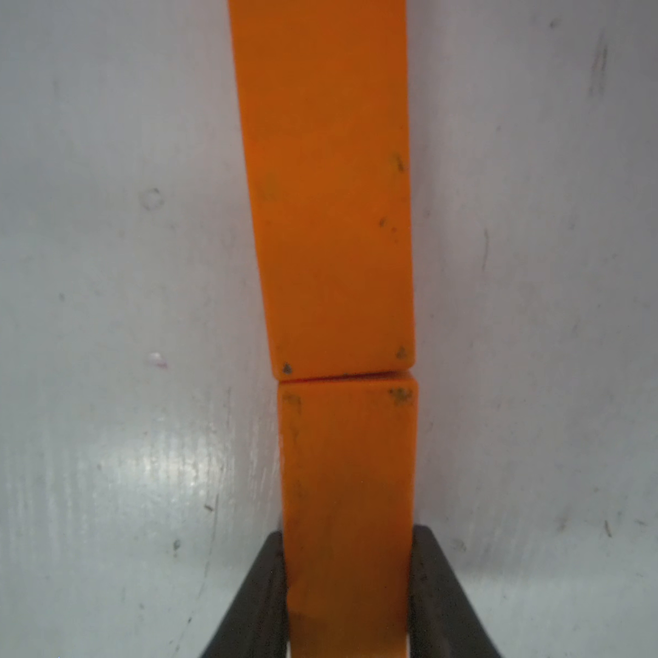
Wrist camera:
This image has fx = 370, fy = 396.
### what's the side-to-side gap from the fingers to the orange block @ 319,53
(in cm)
left 0.5

### Using the camera on my hand, how far up or down is the orange block @ 319,53 from where I point, in cm?
up 10.1

### What forward advance puts the fingertips level with the orange block @ 319,53, in cm?
1.7

